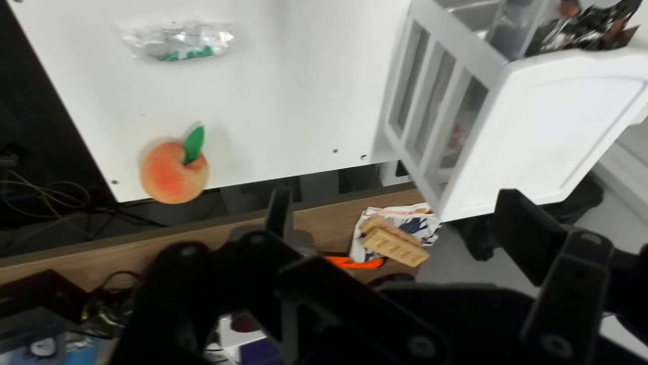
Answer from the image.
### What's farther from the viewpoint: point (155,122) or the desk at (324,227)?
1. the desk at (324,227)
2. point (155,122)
1

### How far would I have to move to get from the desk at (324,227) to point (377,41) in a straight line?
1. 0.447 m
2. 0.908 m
1

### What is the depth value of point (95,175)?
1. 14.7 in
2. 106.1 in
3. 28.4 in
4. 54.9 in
4

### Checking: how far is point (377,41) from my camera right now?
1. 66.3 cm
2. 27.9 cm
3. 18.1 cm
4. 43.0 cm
4

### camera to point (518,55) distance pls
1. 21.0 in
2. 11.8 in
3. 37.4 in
2

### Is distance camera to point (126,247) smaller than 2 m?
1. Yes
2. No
1

